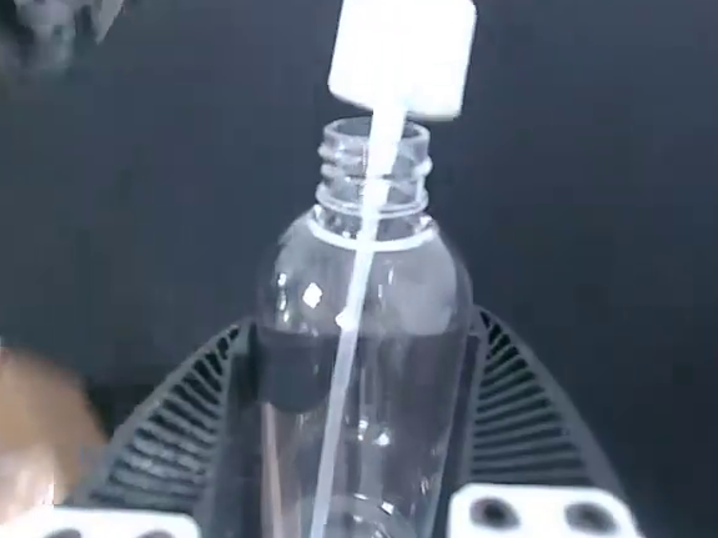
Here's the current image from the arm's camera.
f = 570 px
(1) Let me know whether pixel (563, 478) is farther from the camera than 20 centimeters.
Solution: nope
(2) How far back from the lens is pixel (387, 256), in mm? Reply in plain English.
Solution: The distance between the lens and pixel (387, 256) is 106 millimeters.
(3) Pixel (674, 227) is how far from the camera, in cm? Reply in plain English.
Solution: Pixel (674, 227) lies at roughly 23.7 centimeters from the camera.
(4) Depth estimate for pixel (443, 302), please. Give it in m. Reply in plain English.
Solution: Pixel (443, 302) has a depth from the camera of 0.111 meters.
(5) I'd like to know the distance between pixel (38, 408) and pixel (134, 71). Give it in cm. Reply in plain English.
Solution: Straight-line distance, pixel (38, 408) to pixel (134, 71): 20.9 centimeters.
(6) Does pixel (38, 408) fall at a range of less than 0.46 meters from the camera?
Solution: yep
